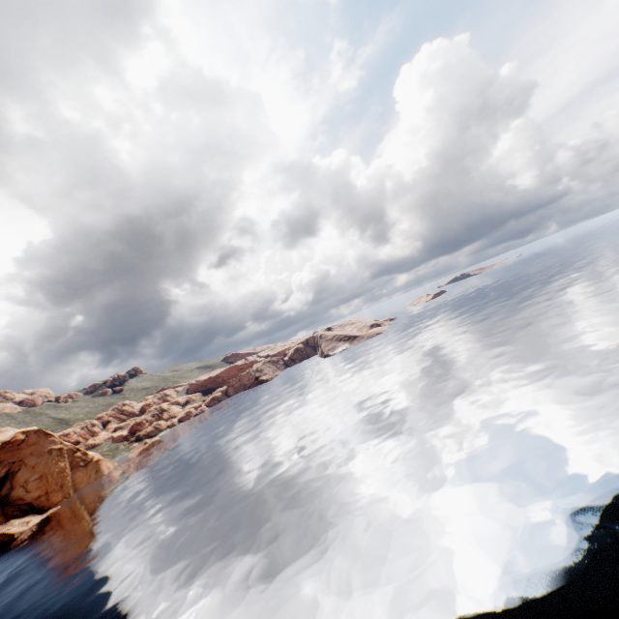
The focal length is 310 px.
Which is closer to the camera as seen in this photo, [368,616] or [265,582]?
[368,616]

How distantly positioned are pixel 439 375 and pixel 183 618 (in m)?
43.7

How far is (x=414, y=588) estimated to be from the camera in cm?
1792

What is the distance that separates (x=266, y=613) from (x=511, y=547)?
16.0 m

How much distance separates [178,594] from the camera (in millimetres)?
25703

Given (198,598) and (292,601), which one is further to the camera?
(198,598)

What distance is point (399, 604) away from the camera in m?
17.4

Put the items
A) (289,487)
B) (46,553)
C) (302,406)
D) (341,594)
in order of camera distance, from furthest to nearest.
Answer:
(302,406), (46,553), (289,487), (341,594)

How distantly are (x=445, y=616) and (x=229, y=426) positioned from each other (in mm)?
70848

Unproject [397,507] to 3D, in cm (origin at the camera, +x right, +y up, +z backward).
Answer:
(710, -1604, -2509)

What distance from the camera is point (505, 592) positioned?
51.7 feet

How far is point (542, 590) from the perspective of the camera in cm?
1520

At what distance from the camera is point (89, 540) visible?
44.6m

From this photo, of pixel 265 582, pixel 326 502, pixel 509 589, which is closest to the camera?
pixel 509 589

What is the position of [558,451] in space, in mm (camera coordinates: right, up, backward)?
(19162, -10902, -23812)

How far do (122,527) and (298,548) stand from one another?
3404 centimetres

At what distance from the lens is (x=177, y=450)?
77.3 meters

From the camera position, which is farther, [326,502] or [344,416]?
[344,416]

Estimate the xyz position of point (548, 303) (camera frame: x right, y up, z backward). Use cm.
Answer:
(5255, 138, -6794)

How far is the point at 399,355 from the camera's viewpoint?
78125mm

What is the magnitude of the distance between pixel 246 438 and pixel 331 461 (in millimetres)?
30152

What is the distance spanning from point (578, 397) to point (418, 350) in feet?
150

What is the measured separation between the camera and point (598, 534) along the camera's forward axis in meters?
16.7
